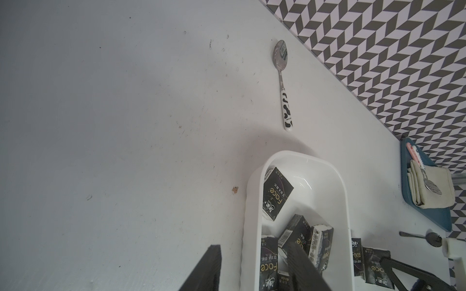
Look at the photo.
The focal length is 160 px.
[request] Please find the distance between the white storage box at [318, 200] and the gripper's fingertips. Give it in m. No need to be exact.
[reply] 0.26m
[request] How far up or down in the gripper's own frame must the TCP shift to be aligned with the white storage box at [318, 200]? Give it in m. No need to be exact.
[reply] Down by 0.13m
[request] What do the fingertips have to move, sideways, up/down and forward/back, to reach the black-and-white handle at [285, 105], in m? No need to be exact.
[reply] Right by 0.09m, up by 0.01m, forward by 0.28m
